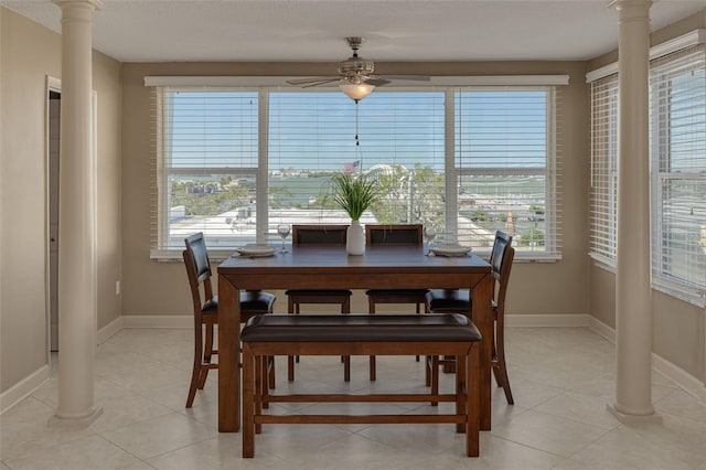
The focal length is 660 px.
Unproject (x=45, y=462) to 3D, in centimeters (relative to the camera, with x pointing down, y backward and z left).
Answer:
(107, -310, 144)

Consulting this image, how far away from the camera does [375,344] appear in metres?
3.15

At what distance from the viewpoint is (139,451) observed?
323 centimetres

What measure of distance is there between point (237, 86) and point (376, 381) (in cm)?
298

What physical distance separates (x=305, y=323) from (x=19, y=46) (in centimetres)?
253

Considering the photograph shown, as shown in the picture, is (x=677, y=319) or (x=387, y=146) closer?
(x=677, y=319)

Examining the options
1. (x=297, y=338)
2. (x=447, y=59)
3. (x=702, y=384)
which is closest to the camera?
(x=297, y=338)

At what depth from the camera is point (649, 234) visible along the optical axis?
3576 millimetres

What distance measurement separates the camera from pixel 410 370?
4645 mm

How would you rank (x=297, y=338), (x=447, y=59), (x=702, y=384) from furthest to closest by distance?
(x=447, y=59), (x=702, y=384), (x=297, y=338)

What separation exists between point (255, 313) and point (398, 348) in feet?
3.91

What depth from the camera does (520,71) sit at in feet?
19.3

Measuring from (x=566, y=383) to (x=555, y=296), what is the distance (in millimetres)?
1782

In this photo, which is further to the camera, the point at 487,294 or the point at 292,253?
the point at 292,253

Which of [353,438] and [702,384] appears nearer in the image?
[353,438]

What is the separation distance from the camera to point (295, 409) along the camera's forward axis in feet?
12.5

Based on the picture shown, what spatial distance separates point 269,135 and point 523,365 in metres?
2.95

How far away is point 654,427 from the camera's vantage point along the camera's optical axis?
11.6 ft

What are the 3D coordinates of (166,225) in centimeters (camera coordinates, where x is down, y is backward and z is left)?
(-8, -600, 169)

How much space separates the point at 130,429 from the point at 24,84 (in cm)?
224

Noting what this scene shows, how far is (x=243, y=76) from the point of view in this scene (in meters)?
5.86

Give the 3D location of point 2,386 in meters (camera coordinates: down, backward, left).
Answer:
(0.88, -3.86, 2.04)

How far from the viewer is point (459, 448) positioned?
3.27 m
